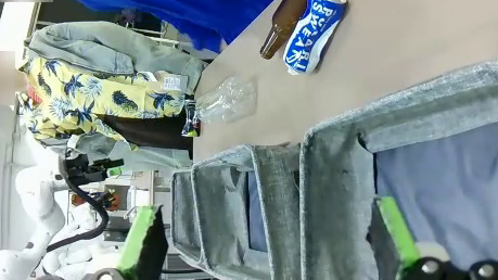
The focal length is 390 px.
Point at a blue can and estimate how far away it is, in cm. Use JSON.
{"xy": [326, 8], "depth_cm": 53.3}
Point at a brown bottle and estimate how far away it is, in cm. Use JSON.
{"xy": [292, 8], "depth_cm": 60.7}
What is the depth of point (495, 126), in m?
0.306
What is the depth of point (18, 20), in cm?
467.8
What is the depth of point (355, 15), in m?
0.529
